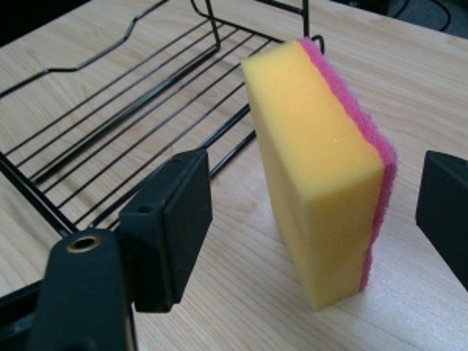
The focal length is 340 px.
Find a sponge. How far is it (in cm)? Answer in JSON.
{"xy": [316, 170], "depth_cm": 9.5}
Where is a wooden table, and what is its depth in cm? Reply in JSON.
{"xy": [464, 93], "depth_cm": 26.0}
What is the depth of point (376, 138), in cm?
9.7
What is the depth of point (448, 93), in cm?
26.1
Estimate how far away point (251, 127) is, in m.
0.259
